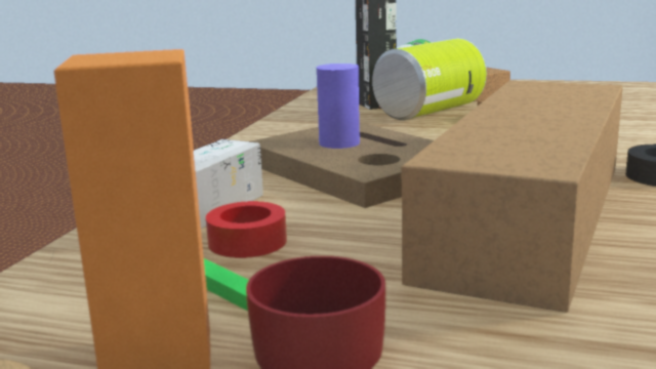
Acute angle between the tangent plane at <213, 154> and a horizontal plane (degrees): 0
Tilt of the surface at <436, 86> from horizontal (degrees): 90
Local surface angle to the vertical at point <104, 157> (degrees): 0
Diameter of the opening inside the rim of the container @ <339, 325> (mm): 58
